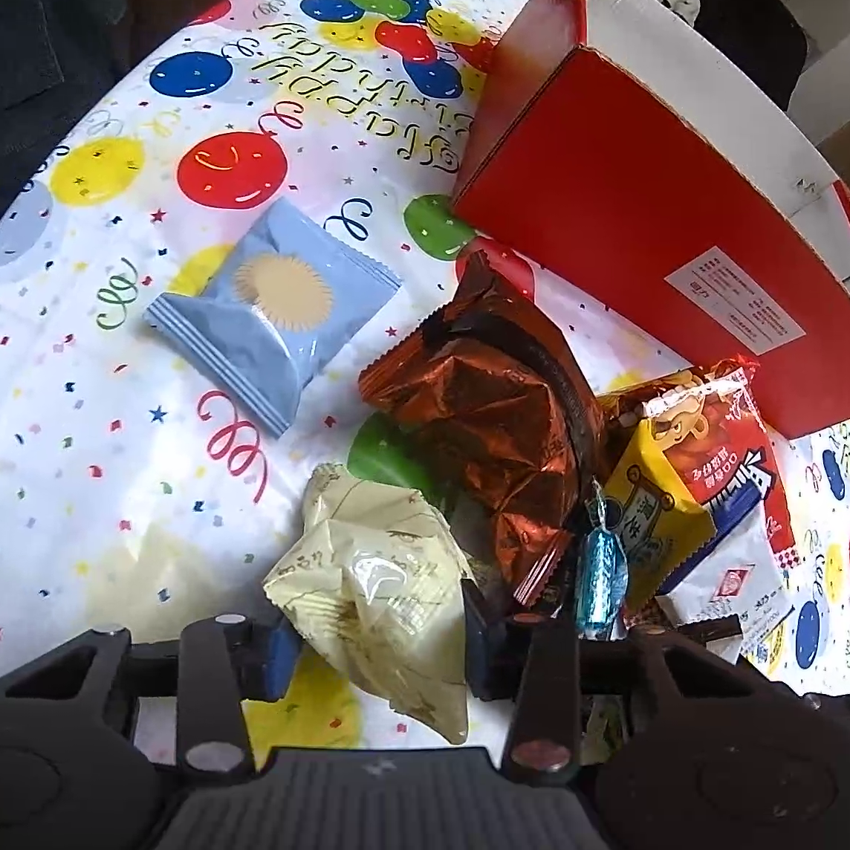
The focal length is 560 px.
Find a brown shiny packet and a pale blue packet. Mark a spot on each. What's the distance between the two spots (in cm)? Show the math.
Brown shiny packet: at (490, 392), depth: about 16.1 cm
Pale blue packet: at (292, 292), depth: about 18.2 cm
Difference across the image: about 7.3 cm
Depth difference = 18.2 - 16.1 = 2.1 cm
Distance = sqrt(difference across the image^2 + depth difference^2) = sqrt(7.3^2 + 2.1^2) = 7.6 cm
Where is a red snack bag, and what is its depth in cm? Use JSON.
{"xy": [709, 432], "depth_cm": 20.5}
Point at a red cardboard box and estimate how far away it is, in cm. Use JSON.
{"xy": [626, 157], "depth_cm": 18.0}
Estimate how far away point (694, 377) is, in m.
0.207
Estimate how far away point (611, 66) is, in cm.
14.6
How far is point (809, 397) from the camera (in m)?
0.263
